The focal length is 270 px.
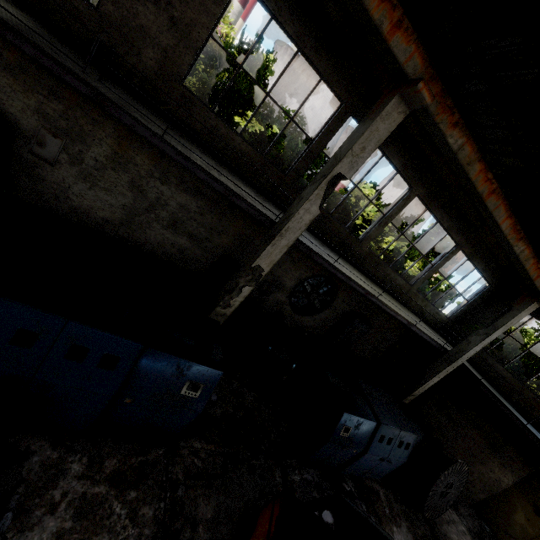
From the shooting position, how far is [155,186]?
7918mm

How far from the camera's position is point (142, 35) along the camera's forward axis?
6172mm

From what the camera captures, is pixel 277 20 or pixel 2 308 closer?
pixel 2 308

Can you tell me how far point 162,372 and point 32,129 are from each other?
22.7ft

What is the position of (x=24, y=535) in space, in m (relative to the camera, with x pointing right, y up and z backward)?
(-2.92, -3.15, -3.21)

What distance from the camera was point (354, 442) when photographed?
707cm

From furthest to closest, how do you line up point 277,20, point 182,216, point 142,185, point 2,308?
point 182,216 → point 142,185 → point 277,20 → point 2,308

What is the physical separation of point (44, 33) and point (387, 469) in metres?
13.6

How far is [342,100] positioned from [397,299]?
9009 mm

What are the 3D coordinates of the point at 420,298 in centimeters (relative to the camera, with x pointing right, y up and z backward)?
(733, -138, -1315)

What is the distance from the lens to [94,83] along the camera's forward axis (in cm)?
475

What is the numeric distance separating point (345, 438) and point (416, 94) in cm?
779

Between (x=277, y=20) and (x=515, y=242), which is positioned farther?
(x=515, y=242)

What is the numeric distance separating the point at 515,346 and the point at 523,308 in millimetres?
6575

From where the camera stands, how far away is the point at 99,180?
7.51 metres

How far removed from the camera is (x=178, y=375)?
452 centimetres

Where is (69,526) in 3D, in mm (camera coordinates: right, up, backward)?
(-2599, -3321, -3502)

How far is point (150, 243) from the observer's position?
8781 mm

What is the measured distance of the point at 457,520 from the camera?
977 cm

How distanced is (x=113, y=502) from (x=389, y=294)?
11815 mm

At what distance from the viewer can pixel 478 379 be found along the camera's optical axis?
432 inches

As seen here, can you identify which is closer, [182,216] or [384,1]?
[384,1]

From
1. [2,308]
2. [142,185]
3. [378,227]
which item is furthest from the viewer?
[378,227]
